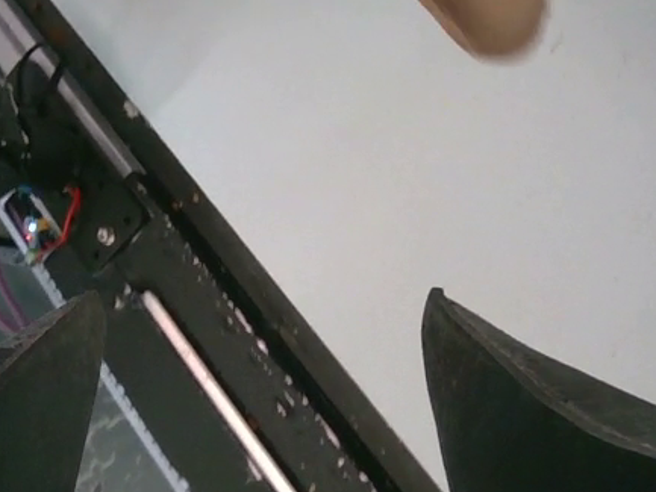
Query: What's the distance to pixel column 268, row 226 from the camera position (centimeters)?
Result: The camera is 46.9 centimeters from pixel column 268, row 226.
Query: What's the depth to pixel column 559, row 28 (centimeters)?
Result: 41.0 centimeters from the camera.
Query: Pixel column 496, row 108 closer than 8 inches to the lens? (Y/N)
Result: N.
